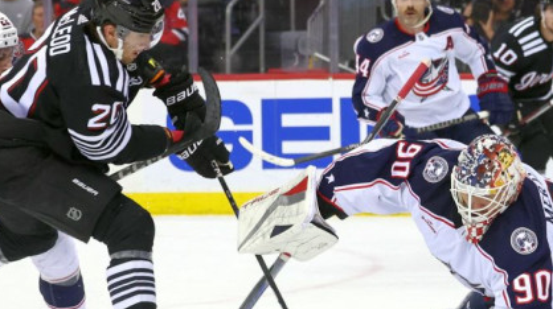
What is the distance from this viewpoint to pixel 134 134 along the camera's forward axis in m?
7.30

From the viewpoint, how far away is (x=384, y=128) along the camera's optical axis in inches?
498

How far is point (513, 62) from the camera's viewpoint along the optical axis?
1321 centimetres

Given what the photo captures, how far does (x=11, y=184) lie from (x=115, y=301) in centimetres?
38

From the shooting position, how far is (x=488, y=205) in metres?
6.27

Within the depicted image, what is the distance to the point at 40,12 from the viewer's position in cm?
1631

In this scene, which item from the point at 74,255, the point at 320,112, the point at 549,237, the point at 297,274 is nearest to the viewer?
the point at 549,237

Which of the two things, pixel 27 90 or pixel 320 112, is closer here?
pixel 27 90

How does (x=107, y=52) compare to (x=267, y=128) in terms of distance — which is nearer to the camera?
(x=107, y=52)

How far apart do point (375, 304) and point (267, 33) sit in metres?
6.10

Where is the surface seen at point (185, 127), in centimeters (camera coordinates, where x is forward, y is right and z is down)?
(765, -22, -7)

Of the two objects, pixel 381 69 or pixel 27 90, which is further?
pixel 381 69

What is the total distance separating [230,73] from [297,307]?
19.9 feet

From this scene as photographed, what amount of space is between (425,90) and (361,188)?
5.67 m

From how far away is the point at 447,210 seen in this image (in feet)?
21.6

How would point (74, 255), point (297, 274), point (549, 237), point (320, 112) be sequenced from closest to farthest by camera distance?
point (549, 237) → point (74, 255) → point (297, 274) → point (320, 112)

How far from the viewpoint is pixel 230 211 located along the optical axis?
16.4m

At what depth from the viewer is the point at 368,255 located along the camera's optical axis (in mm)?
12937

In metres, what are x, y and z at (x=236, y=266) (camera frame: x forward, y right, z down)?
(12.36, -0.16, 0.44)

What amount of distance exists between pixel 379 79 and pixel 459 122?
36 cm

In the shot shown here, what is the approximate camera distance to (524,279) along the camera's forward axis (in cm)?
630

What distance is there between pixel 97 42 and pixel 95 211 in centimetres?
38

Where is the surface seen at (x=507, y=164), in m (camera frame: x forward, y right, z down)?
(6.31, 0.47, 0.02)
